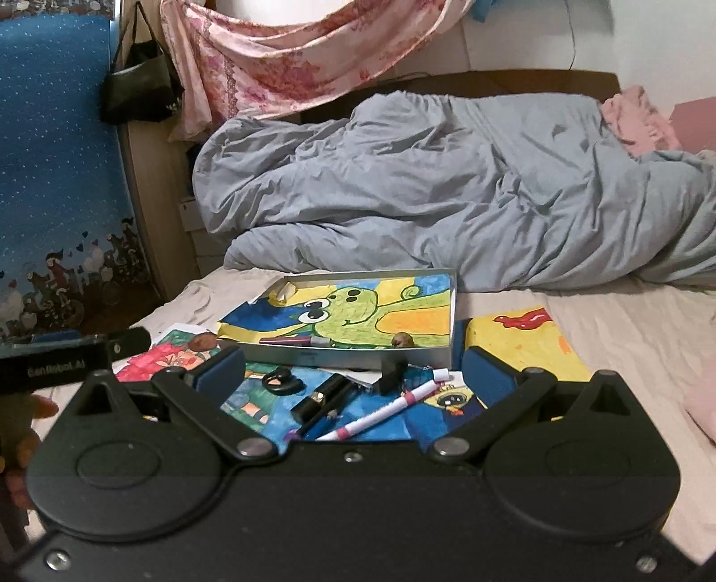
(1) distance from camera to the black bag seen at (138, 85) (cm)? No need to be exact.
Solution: 93 centimeters
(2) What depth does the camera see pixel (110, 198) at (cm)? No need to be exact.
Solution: 101 centimeters
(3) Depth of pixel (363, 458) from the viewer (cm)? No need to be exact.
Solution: 6 centimeters
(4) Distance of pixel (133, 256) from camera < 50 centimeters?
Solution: No
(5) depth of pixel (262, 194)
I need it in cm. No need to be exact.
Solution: 86 centimeters
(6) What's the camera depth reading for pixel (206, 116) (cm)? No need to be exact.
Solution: 119 centimeters
